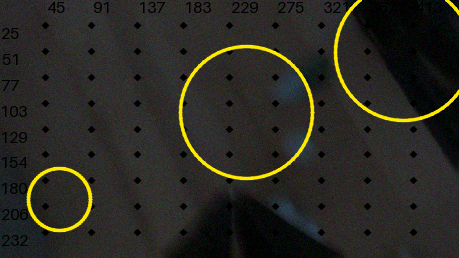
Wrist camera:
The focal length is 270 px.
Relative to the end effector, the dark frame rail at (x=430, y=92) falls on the right.
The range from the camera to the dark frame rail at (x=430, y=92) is 20.3 centimetres.
